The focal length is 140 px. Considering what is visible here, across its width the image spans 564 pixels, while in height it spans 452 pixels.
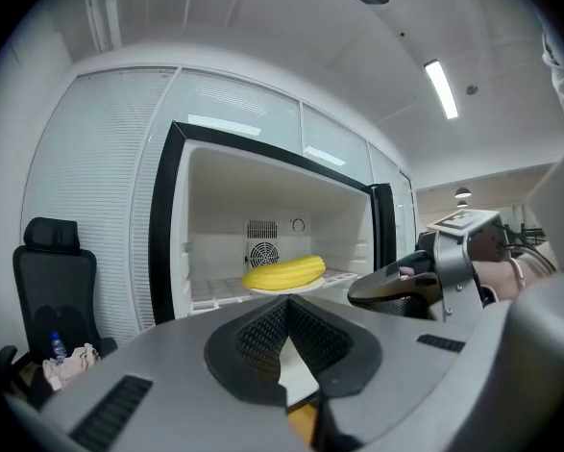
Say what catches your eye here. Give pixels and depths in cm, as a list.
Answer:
- corn (283, 272): 23.1 cm

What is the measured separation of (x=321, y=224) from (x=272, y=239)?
0.156 meters

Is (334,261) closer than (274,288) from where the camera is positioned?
No

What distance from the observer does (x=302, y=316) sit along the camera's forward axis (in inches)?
3.38

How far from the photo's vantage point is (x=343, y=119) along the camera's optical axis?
143.9 cm

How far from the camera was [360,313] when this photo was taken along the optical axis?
71mm

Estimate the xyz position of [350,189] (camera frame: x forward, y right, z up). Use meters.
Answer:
(0.267, 0.136, 0.072)

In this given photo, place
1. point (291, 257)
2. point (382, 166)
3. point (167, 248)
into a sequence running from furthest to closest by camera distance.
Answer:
1. point (382, 166)
2. point (291, 257)
3. point (167, 248)

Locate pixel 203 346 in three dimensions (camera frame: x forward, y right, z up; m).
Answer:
(0.047, -0.034, -0.051)

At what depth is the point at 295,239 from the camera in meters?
0.433

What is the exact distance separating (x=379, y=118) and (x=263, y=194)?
3254 mm

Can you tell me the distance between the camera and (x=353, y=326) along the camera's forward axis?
0.195 feet

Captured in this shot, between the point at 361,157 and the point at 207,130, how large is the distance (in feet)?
6.170

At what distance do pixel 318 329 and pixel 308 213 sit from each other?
1.339ft

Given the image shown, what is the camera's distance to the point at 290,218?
429mm

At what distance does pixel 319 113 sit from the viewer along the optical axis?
1.243m

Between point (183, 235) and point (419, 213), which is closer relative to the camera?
point (183, 235)

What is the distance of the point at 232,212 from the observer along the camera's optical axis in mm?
341
